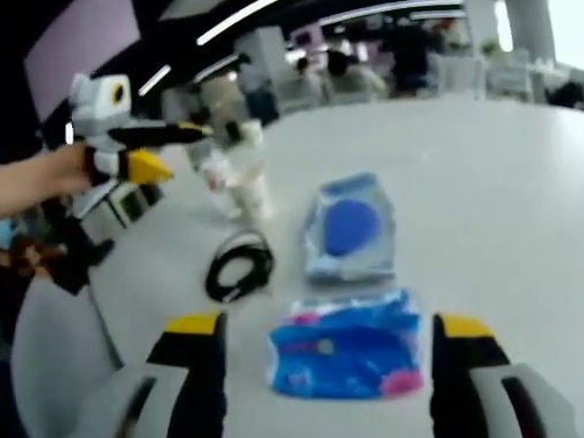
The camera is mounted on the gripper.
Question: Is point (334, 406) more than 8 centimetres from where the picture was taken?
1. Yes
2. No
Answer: 1

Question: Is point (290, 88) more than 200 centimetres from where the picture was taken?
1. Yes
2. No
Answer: 1

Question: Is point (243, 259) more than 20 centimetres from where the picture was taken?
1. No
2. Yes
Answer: 2

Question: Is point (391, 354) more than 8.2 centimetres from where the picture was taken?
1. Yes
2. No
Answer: 1

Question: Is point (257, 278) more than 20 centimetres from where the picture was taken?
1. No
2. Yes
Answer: 2

